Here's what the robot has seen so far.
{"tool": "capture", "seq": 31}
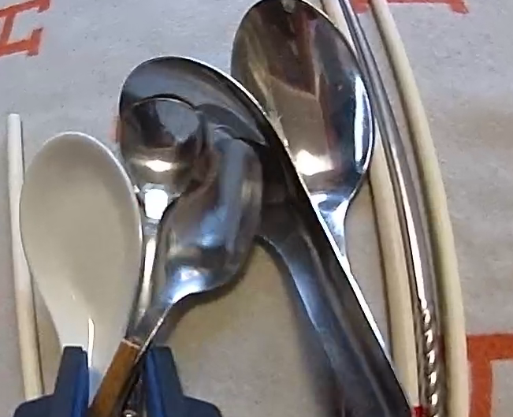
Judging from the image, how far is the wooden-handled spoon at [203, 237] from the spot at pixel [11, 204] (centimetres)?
About 7.9 cm.
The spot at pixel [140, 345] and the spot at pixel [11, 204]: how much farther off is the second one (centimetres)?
It's 3.8 cm farther away.
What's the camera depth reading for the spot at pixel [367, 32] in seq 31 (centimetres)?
The camera is 15.8 cm from the spot at pixel [367, 32] in seq 31.
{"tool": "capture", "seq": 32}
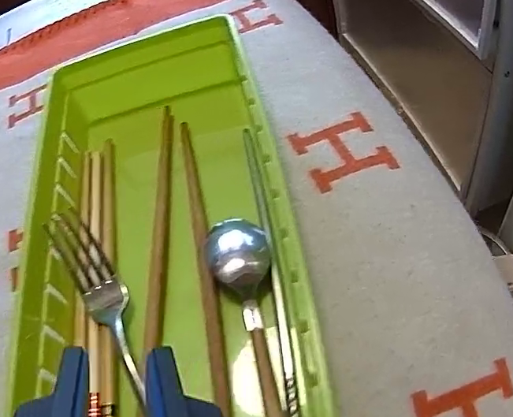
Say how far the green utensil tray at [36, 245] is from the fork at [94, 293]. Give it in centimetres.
That's roughly 3.6 cm.
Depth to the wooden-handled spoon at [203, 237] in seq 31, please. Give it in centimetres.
That's 12.2 cm.
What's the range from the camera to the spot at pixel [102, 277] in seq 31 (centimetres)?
Roughly 12.5 cm from the viewpoint.
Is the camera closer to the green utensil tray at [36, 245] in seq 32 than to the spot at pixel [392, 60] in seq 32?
yes
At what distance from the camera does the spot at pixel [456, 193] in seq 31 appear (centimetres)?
13.2 cm from the camera.
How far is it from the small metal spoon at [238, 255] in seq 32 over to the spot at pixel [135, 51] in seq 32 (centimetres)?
Straight line: 14.8 cm.
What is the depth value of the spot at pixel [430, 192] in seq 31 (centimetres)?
I'd estimate 13.0 cm.
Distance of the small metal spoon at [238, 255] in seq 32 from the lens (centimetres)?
20.8 cm or so.
